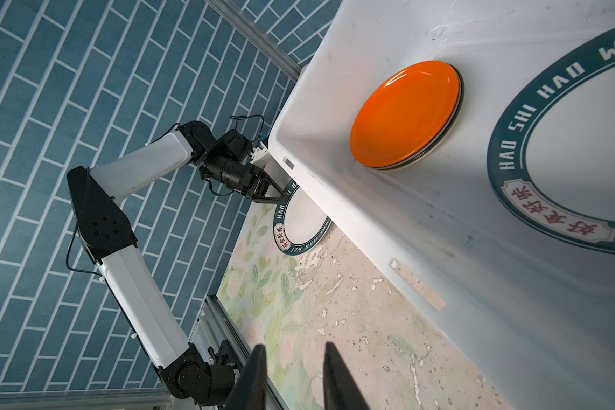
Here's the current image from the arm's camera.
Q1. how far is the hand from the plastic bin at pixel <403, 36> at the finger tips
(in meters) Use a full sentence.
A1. The distance separating the plastic bin at pixel <403, 36> from the fingertips is 0.431 m.

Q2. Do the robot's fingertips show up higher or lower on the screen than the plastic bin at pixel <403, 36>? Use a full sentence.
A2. The robot's fingertips are lower in the picture.

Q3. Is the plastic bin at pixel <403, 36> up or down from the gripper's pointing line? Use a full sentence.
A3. In the gripper's own frame, pointing straight at the plastic bin at pixel <403, 36> requires the gripper to move up.

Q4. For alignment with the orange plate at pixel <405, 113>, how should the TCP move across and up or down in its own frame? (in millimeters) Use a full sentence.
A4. Aligning the claw with the orange plate at pixel <405, 113> in the gripper's own frame takes 164 mm to the right and 64 mm up.

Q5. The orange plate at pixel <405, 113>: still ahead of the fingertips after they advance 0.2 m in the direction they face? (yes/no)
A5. yes

